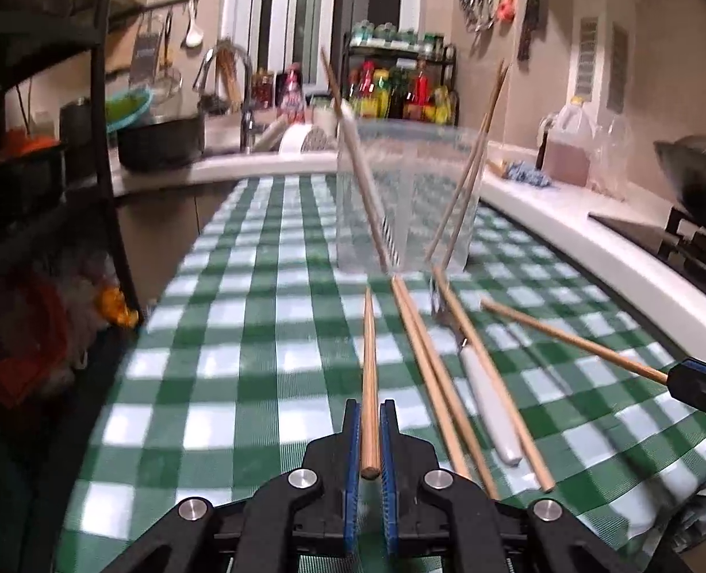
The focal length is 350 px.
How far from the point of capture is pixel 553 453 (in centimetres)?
16.9

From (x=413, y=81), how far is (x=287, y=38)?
54.1 cm

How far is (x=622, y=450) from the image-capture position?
16.3 cm

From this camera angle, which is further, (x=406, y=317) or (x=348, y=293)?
(x=348, y=293)

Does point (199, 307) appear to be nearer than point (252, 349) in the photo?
No

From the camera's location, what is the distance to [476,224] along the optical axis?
54.3 cm

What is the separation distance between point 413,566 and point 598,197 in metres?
0.896

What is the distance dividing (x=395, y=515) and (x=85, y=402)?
31.14 inches

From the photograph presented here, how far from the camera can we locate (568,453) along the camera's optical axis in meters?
0.168

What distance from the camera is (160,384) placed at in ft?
0.689

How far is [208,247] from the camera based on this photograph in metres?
0.423

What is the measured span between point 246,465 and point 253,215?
0.436 meters

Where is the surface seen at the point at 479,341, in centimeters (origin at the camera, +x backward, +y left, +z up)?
(-24.9, -9.4, -4.0)

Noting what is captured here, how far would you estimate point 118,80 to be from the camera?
0.980 meters

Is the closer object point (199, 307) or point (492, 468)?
point (492, 468)

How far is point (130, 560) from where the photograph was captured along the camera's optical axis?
0.142 feet

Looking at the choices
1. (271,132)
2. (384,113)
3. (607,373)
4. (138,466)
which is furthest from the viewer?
(384,113)

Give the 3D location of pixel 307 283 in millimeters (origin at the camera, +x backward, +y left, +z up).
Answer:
(-341, 44, 3)

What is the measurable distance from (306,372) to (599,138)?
0.967 meters

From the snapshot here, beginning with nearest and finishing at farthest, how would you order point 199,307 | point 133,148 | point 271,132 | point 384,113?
point 199,307 → point 133,148 → point 271,132 → point 384,113

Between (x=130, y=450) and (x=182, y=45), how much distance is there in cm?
140.3

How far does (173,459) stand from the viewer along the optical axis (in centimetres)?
16.1

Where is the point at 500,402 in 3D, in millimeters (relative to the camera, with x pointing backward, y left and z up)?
(-196, -91, -70)
